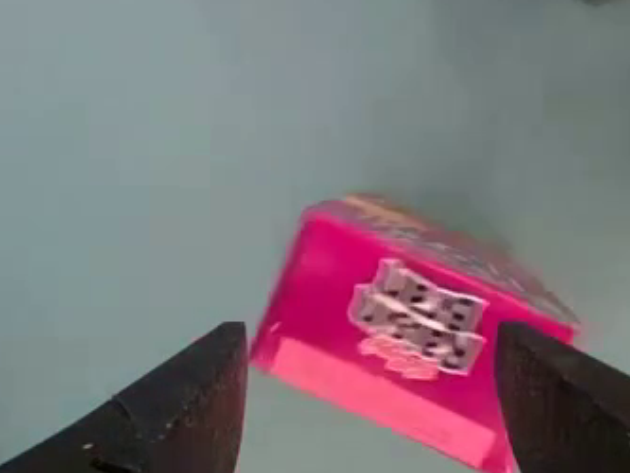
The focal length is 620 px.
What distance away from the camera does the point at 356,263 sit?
143 millimetres

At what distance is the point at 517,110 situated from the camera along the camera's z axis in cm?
25.5

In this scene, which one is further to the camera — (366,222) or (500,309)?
(366,222)

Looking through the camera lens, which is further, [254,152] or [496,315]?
[254,152]

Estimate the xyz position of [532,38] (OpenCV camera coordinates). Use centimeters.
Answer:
(8.9, -8.1, 25.1)

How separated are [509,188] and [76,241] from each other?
7.97 inches

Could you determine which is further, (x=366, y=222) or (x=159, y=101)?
(x=159, y=101)

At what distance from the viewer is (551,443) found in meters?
0.084

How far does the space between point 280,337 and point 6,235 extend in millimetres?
212

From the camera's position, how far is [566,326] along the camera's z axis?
0.138 m

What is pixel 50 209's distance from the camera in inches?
11.77

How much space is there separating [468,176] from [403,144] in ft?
0.101

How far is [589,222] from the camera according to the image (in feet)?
0.836

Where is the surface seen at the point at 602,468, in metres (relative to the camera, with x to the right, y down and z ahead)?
(0.034, 0.028, 0.071)

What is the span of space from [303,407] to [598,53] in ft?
0.656

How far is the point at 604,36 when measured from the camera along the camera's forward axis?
0.808ft

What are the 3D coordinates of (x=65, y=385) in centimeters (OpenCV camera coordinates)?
(-12.5, 7.5, 30.9)

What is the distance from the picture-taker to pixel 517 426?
3.76 inches

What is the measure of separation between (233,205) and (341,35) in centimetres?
8.8

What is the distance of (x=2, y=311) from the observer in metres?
0.310

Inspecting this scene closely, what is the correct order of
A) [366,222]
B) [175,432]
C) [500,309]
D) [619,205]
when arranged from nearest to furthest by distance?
1. [175,432]
2. [500,309]
3. [366,222]
4. [619,205]

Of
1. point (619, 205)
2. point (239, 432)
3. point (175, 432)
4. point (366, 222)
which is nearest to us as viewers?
point (175, 432)

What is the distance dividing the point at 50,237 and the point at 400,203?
0.169 m
